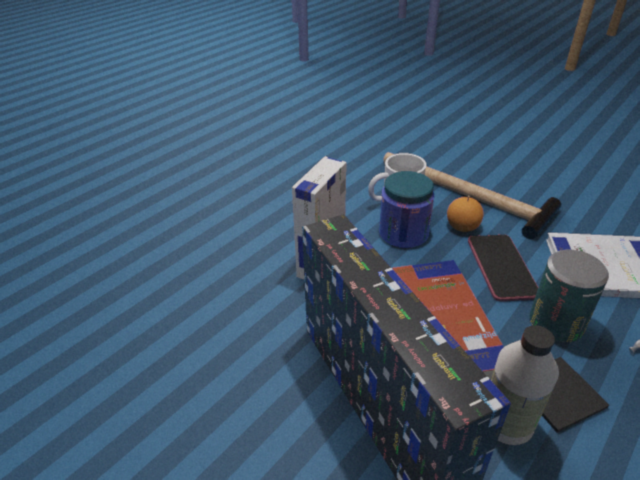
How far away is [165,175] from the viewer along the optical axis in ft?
3.514

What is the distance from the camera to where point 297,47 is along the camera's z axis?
5.437 ft

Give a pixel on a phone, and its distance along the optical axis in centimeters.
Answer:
[503, 268], 82.7 centimeters

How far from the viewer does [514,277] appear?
810 millimetres

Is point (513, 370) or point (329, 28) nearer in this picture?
point (513, 370)

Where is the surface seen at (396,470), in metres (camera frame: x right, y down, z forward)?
(0.082, 0.248, 0.565)

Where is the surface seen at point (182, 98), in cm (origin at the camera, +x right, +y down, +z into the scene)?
(-35.7, -36.8, 136.5)

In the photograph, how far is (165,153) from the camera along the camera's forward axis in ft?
3.745

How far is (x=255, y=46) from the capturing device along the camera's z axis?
5.477 ft

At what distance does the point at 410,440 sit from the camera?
506 mm

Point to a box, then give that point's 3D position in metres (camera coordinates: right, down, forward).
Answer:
(397,361), at (0.071, 0.111, 0.481)

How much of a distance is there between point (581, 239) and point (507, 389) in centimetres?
42.2

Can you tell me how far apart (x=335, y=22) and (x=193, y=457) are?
5.339ft

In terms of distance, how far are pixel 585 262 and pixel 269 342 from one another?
43.2 centimetres

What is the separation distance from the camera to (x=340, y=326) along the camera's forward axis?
60.0 cm

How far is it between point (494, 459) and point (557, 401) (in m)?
0.117

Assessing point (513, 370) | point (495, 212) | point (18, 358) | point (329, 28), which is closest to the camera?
point (513, 370)

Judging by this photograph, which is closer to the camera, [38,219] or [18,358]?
[18,358]

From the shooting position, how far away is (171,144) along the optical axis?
3.848ft
